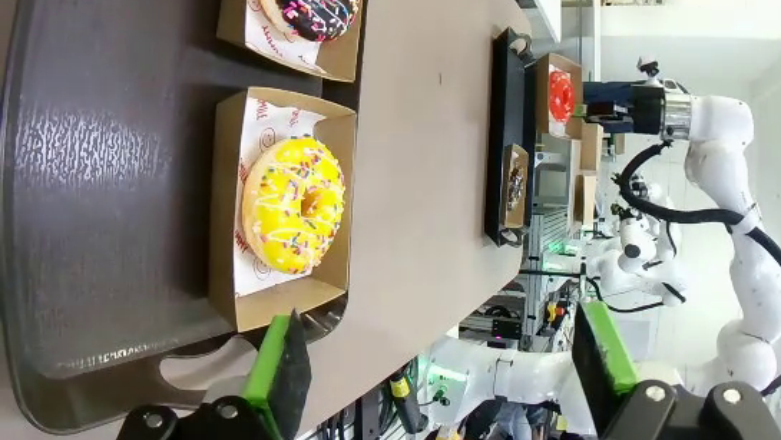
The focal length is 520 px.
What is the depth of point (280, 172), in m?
0.313
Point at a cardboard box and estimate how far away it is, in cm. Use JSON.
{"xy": [571, 129], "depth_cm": 92.0}
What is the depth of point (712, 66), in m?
4.486
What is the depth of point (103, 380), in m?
0.208
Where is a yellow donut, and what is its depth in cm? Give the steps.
Position in the image: (294, 187)
Endpoints: (293, 138), (293, 273)
Apparent size = 273 − 138 = 135 px
Real size ≈ 9.0 cm
Depth = focal length × real size / apparent size = 520 × 9.0 / 135 = 34.7 cm
